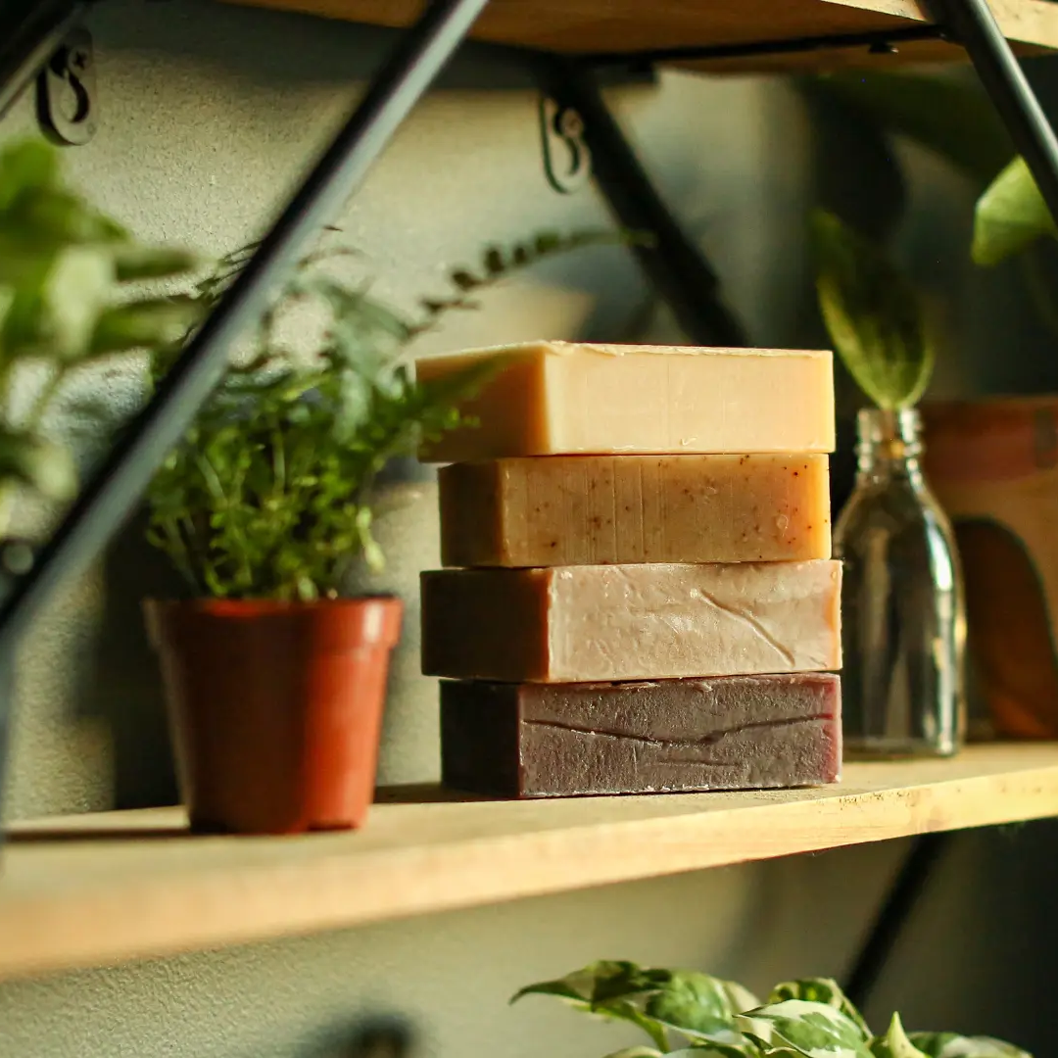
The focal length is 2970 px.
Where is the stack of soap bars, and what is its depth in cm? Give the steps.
Location: (637, 573)
Opposite edges: (618, 792), (655, 347)
Size in pixels = √((655 − 618)² + (792 − 347)²) = 447 px
Physical size ≈ 14.2 cm
Depth = focal length × physical size / size in pixels = 2970 × 14.2 / 447 = 94.3 cm
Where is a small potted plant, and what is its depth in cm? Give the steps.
Location: (293, 553)
Opposite edges: (231, 829), (355, 287)
Size in pixels = √((355 − 231)² + (829 − 287)²) = 556 px
Physical size ≈ 16.0 cm
Depth = focal length × physical size / size in pixels = 2970 × 16.0 / 556 = 85.5 cm
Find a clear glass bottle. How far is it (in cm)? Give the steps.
Location: (900, 601)
Opposite edges: (886, 412), (908, 751)
Size in pixels = √((908 − 886)² + (751 − 412)²) = 340 px
Physical size ≈ 12.6 cm
Depth = focal length × physical size / size in pixels = 2970 × 12.6 / 340 = 110.1 cm
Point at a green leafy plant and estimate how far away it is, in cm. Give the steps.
Location: (312, 433)
Opposite edges: (187, 577), (545, 234)
Size in pixels = √((545 − 187)² + (577 − 234)²) = 496 px
Physical size ≈ 14.4 cm
Depth = focal length × physical size / size in pixels = 2970 × 14.4 / 496 = 86.2 cm
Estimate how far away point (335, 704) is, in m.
0.847
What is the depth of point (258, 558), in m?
0.858
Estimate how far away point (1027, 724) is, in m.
1.170
